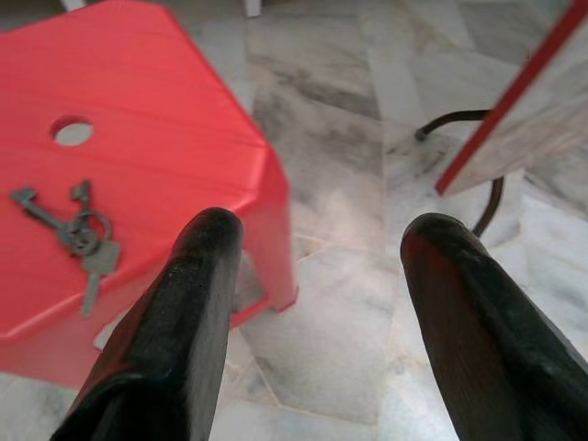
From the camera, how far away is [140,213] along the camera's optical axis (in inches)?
11.16

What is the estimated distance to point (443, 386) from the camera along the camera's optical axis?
8.1 centimetres

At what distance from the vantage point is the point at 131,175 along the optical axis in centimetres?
29.7

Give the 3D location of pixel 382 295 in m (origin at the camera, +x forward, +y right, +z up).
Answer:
(0.744, 0.169, -0.148)

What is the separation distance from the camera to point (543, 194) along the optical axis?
0.876 metres

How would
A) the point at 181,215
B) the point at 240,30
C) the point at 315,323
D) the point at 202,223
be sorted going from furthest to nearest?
1. the point at 240,30
2. the point at 315,323
3. the point at 181,215
4. the point at 202,223

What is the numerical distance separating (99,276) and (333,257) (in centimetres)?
55.3

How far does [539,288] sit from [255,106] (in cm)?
74.6

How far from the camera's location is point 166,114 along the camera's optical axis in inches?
12.75

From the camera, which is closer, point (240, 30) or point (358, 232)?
point (358, 232)

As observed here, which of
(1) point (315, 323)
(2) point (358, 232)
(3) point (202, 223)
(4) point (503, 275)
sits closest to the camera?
(4) point (503, 275)

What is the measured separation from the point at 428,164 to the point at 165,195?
71.8 cm

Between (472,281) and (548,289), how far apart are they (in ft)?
2.899

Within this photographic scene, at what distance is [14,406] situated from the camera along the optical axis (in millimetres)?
611

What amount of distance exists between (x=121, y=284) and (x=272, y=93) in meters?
0.737

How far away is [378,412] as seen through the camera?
25.85 inches

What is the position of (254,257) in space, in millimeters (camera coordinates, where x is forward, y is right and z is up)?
(387, -45, -38)

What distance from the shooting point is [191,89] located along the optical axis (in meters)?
0.337

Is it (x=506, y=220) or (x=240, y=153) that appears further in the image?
(x=506, y=220)

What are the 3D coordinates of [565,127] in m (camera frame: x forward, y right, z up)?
(0.495, 0.357, 0.125)

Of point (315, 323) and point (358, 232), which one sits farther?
point (358, 232)

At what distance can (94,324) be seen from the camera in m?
0.278

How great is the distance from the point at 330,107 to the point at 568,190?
1.974ft
